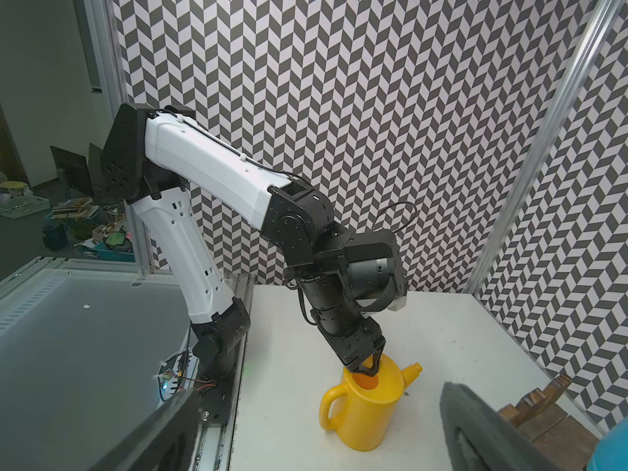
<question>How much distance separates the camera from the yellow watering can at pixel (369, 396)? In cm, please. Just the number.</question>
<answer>37.8</answer>
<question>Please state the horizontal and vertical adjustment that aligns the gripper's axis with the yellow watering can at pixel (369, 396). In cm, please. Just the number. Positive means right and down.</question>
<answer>9.9, 26.3</answer>
